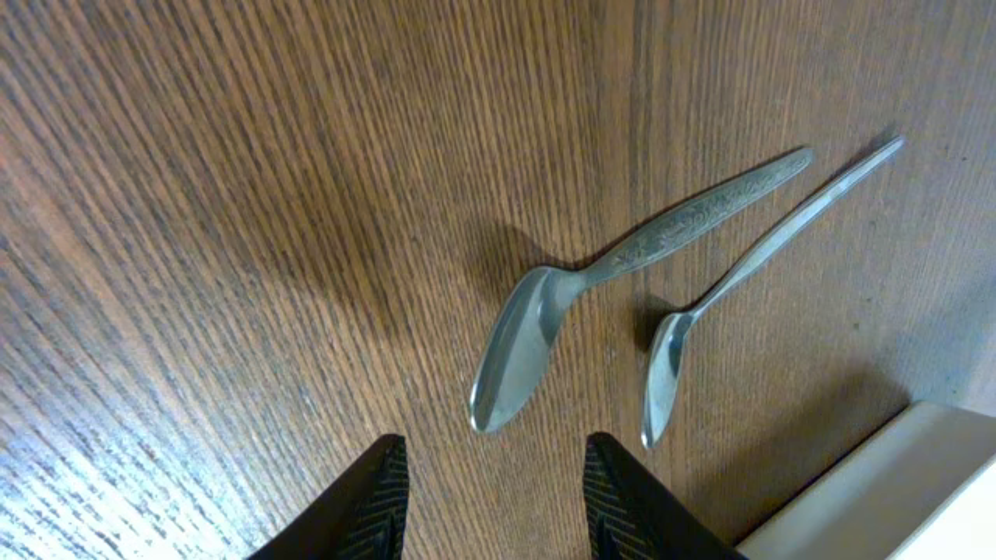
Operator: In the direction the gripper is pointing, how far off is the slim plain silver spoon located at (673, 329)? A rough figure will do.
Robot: 6cm
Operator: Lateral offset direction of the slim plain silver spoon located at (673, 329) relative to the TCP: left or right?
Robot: right
